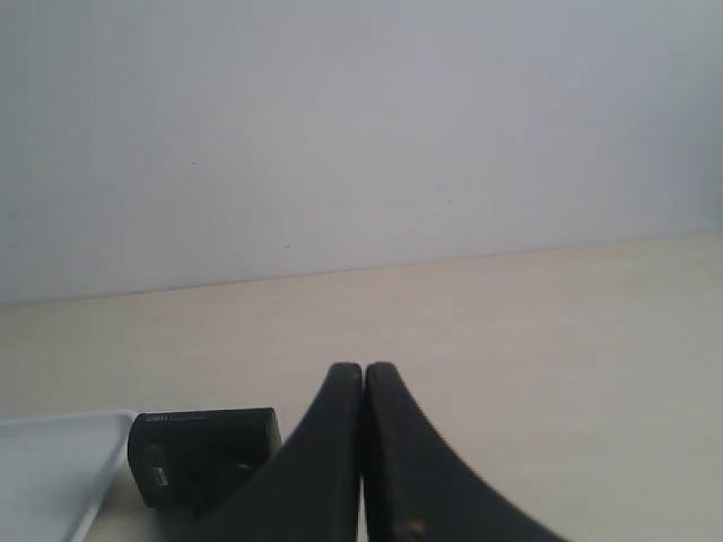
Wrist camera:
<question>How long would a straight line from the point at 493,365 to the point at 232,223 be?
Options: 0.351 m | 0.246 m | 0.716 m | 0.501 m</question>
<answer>0.351 m</answer>
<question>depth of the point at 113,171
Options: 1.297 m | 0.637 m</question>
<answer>0.637 m</answer>
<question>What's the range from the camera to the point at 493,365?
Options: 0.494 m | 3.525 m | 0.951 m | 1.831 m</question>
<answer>0.494 m</answer>
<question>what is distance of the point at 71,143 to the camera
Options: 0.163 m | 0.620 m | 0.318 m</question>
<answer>0.620 m</answer>
